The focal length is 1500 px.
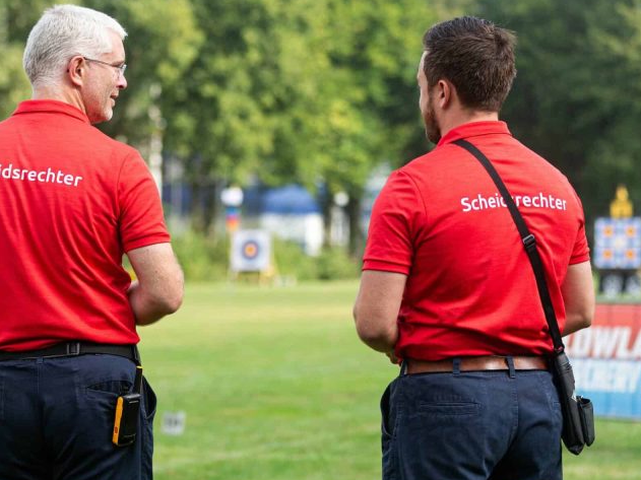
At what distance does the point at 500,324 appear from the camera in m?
4.19

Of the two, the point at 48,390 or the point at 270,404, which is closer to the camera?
the point at 48,390

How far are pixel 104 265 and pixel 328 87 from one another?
59019 mm

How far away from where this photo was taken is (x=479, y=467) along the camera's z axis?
4.16 meters

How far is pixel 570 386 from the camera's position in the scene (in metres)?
4.35

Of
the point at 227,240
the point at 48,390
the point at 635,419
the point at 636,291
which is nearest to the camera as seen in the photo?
the point at 48,390

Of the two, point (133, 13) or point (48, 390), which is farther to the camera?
point (133, 13)

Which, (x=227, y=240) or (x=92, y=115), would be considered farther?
(x=227, y=240)

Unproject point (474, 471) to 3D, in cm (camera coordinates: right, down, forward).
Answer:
(43, 64, 418)

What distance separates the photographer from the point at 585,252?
456cm

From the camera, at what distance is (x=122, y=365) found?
4.23m

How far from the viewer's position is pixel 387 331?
165 inches

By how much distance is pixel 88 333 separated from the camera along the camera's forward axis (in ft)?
13.7

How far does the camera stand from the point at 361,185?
6540cm

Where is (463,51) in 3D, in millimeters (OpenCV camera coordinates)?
(400, -529, 4217)

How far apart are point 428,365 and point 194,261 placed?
156 feet

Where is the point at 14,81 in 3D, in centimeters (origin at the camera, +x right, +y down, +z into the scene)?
(-921, -478, 4485)

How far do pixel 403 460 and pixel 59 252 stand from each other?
1125mm

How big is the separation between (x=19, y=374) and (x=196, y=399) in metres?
10.9

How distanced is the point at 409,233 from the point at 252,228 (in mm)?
60453

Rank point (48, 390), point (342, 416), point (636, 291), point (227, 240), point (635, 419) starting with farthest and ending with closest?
point (227, 240) → point (636, 291) → point (342, 416) → point (635, 419) → point (48, 390)

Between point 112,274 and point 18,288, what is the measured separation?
266 millimetres

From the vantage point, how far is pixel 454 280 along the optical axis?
4175 mm
